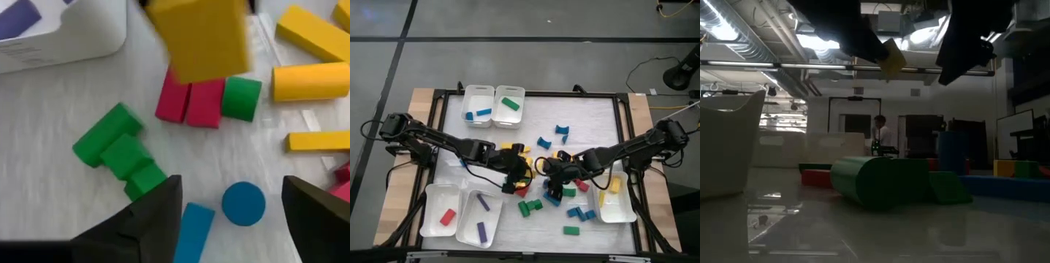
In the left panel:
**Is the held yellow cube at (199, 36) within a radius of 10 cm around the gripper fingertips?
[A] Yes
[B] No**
[A]

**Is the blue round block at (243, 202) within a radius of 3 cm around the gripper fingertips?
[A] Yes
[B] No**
[B]

